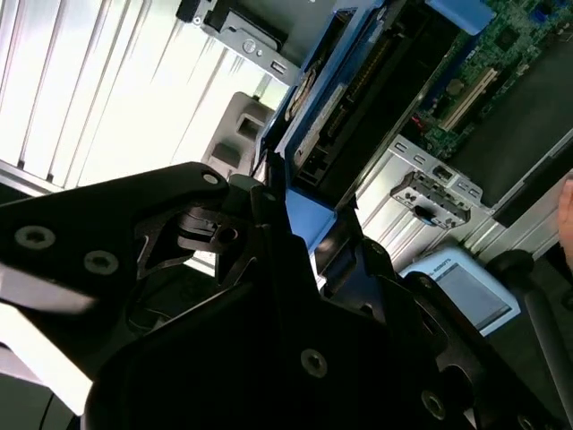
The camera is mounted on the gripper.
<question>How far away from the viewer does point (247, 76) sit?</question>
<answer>about 0.441 m</answer>
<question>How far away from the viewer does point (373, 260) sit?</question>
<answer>about 0.117 m</answer>
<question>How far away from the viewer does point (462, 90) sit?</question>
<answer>about 0.438 m</answer>
